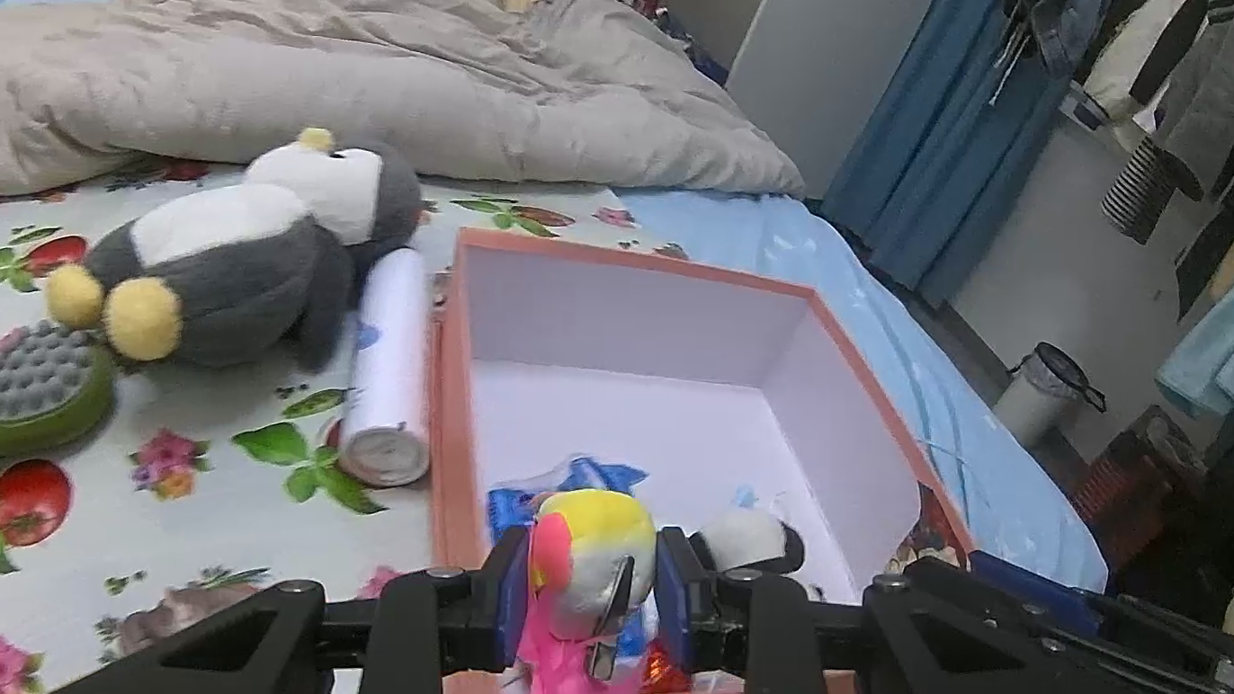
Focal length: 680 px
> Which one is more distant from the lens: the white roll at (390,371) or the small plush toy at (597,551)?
The white roll.
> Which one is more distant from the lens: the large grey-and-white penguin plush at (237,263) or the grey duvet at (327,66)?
The grey duvet.
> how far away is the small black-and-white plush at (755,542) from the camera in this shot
Approximately 40.8 centimeters.
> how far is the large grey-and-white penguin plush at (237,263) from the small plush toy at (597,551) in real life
Approximately 34.2 centimeters.
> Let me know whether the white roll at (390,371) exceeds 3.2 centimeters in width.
Yep.
